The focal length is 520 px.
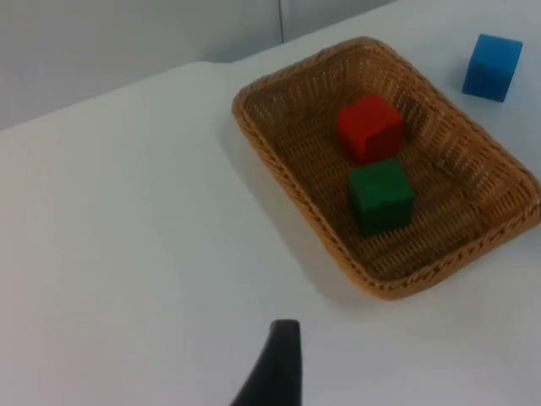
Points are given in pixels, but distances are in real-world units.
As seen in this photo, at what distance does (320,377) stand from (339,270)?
0.106 metres

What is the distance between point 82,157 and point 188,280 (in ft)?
0.725

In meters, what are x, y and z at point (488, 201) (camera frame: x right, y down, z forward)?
(0.209, -0.010, 0.510)

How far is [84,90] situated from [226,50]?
0.193m

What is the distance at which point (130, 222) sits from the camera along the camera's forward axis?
1.847 ft

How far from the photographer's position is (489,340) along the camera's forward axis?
1.506ft

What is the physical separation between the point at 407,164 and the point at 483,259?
0.416ft

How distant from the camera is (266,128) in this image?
592 millimetres

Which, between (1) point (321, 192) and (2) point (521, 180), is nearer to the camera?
(2) point (521, 180)

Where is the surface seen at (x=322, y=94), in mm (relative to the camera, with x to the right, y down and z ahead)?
(57, -139, 610)

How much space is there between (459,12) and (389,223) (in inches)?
14.66

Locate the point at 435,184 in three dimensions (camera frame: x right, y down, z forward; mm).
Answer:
(168, -29, 541)

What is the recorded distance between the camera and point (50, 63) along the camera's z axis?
2.024 ft

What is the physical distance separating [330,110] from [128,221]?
0.869 feet

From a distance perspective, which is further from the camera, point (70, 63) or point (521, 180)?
point (70, 63)

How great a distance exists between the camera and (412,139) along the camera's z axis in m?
0.574

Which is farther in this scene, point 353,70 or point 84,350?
point 353,70

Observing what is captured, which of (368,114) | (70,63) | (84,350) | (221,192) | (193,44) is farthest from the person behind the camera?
(193,44)

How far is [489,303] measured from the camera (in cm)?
47.8

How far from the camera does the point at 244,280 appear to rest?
1.680 ft

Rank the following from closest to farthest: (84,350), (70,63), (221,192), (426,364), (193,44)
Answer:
(426,364) → (84,350) → (221,192) → (70,63) → (193,44)

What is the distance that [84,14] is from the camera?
59.0 cm

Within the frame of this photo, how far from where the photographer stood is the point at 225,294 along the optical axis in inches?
19.89
